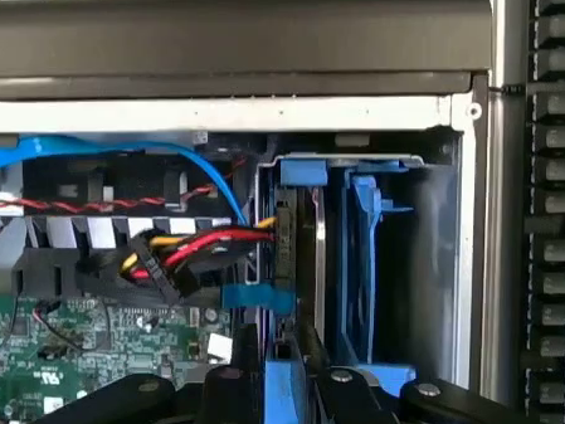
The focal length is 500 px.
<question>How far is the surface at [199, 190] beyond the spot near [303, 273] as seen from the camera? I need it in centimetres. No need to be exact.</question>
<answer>4</answer>
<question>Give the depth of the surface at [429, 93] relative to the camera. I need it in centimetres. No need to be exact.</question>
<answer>16</answer>
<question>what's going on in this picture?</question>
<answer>a black gripper is reaching into an open computer case with a green circuit board, colored power cables and blue plastic drive brackets.</answer>
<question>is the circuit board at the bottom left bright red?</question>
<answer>no, it's green</answer>
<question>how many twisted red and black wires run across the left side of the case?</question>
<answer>just one twisted pair</answer>
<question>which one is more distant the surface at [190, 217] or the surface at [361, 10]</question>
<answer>surface at [190, 217]</answer>
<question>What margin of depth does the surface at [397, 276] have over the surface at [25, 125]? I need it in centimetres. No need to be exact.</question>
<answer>6</answer>
